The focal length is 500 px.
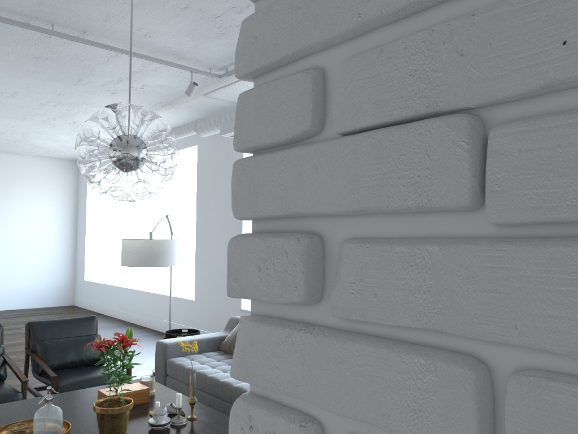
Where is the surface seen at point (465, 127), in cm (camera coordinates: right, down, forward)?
(11, -6, 32)

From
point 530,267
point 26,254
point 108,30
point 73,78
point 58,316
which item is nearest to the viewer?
point 530,267

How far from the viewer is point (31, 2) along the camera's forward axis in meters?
3.74

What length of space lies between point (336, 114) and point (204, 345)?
462 centimetres

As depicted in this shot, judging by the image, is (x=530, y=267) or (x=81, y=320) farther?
(x=81, y=320)

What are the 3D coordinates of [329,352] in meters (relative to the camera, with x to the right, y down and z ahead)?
(0.03, 0.11, 0.40)

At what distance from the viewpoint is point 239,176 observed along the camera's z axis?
494mm

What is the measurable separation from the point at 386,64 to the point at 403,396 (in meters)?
0.24

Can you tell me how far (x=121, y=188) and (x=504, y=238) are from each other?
2.62 m

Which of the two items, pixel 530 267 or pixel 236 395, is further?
pixel 236 395

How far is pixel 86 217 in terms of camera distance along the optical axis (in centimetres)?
1082

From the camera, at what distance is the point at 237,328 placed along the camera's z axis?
473cm

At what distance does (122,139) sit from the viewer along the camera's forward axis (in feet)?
8.45

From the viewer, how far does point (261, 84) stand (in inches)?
19.9

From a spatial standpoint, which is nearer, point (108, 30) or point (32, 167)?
point (108, 30)

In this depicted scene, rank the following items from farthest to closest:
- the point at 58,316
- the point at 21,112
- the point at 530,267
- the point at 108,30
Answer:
the point at 58,316, the point at 21,112, the point at 108,30, the point at 530,267

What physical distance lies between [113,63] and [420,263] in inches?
207

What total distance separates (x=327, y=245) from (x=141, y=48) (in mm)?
4699

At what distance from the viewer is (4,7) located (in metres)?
3.83

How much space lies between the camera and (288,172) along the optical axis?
44cm

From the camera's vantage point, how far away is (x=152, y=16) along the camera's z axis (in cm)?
396

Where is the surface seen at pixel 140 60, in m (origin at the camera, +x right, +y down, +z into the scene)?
(-1.46, -1.54, 4.93)

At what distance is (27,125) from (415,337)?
8.67 metres
